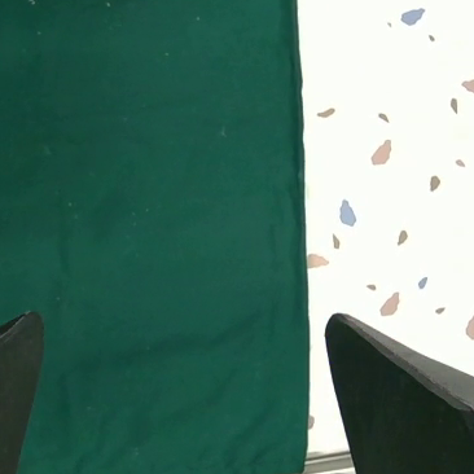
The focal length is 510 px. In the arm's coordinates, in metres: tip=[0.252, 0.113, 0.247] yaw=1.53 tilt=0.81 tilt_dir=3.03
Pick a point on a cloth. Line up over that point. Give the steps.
Cloth: at (56, 135)
Where the gripper would land: (167, 268)
Error right in the image ≈ -0.078 m
Error up in the image ≈ 0.097 m
Image right, in the arm's axes = (cos(yaw), sin(yaw)) = (cos(1.53), sin(1.53)) = (0.041, 0.999)
Image up, in the arm's axes = (-sin(yaw), cos(yaw)) = (-0.999, 0.041)
Move = error right · image right + error up · image up = -0.078 · (0.041, 0.999) + 0.097 · (-0.999, 0.041) = (-0.100, -0.074) m
New position = tip + move = (0.252, 0.113) + (-0.100, -0.074) = (0.152, 0.039) m
Distance to move = √((-0.100)² + (-0.074)²) = 0.124 m
Lined up before the move (within 0.02 m)? 0.124 ≥ 0.02, so no
